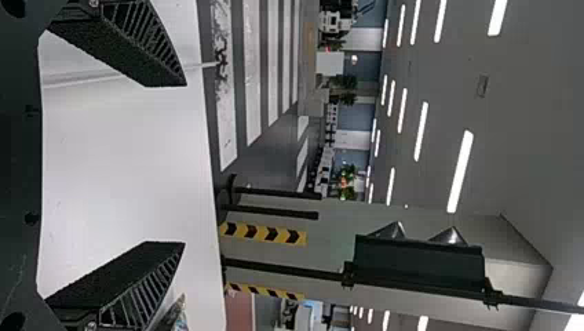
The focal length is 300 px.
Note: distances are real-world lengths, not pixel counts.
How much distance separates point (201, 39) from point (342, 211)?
6.571 feet

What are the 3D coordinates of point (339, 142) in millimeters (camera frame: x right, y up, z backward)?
(2347, 1059, -14852)

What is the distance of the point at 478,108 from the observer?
3.681 metres

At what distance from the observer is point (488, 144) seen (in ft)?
11.066

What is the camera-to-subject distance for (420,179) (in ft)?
19.610

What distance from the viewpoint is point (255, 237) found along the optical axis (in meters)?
2.646

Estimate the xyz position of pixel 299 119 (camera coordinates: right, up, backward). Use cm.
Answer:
(17.6, 106.9, -714.8)

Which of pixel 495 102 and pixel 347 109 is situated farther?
pixel 347 109

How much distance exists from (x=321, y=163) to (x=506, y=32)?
8303 millimetres

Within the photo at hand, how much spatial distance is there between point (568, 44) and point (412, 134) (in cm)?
477.3

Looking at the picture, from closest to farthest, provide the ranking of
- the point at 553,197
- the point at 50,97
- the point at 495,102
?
the point at 50,97
the point at 553,197
the point at 495,102

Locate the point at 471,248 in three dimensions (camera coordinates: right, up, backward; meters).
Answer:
(1.017, -0.481, -1.678)

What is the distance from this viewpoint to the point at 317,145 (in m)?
13.519

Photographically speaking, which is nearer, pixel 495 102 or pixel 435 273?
pixel 435 273

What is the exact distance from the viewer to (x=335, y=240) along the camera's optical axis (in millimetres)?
2557

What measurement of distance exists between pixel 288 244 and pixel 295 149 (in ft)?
14.456

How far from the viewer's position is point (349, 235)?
264.4 cm

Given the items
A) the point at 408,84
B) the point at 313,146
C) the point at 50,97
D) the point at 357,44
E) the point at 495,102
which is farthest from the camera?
the point at 357,44

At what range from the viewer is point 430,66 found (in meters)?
5.984

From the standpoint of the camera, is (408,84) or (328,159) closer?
(408,84)

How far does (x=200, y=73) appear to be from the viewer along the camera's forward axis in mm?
590

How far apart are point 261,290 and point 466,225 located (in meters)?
2.034

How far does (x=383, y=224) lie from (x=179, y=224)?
99.54 inches
